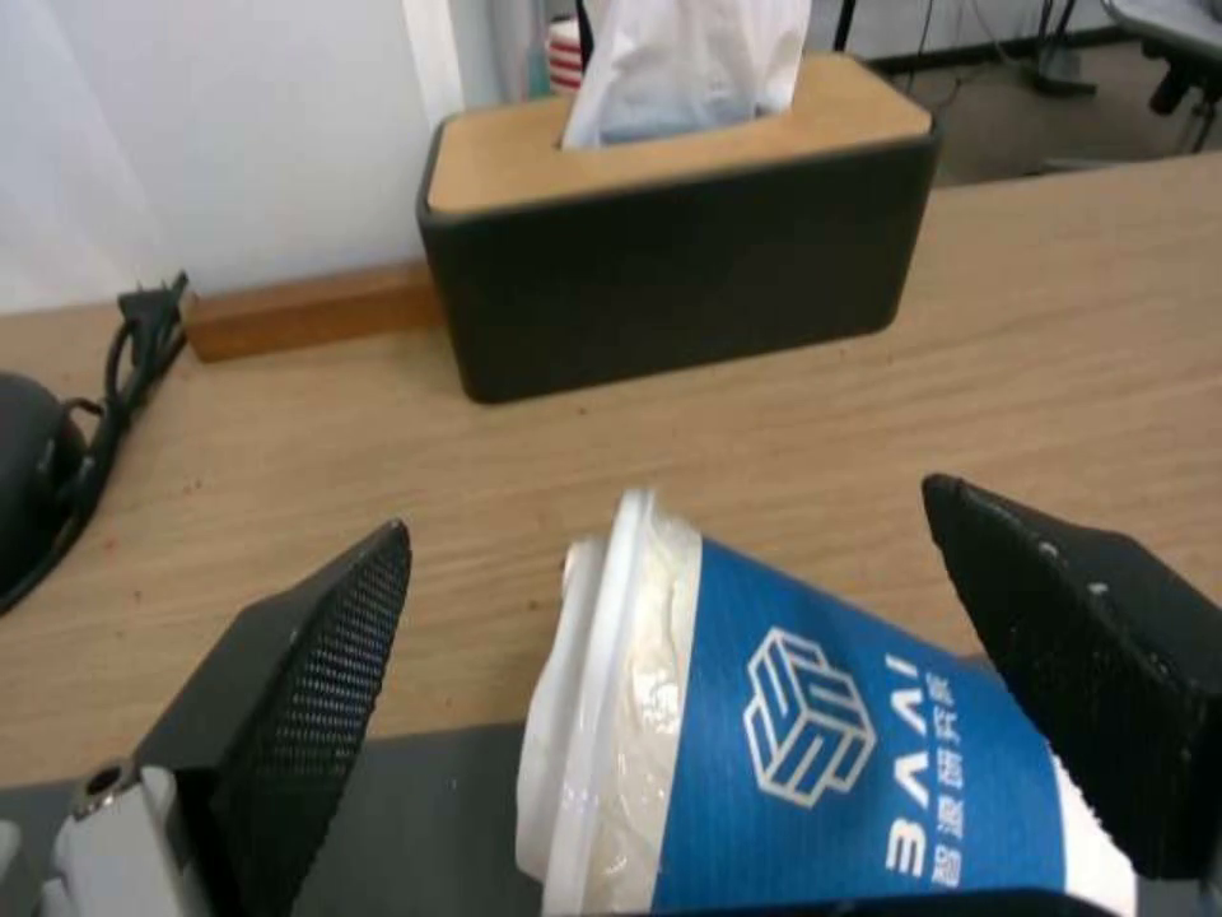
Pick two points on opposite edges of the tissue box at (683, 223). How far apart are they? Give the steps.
Physical span ≈ 24.1 cm
Edge pixels: (430, 267), (931, 180)
Span in pixels = √((931 - 430)² + (267 - 180)²) = 508 px
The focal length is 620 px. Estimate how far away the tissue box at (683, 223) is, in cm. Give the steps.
Depth = focal length × physical span / span in pixels = 620 × 24.1 / 508 = 29.4 cm
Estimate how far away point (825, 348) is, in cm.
34.0
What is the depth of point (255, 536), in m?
0.294
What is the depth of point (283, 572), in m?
0.280
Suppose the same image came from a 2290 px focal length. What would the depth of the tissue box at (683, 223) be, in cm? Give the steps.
Depth = focal length × physical span / span in pixels = 2290 × 24.1 / 508 = 108.6 cm
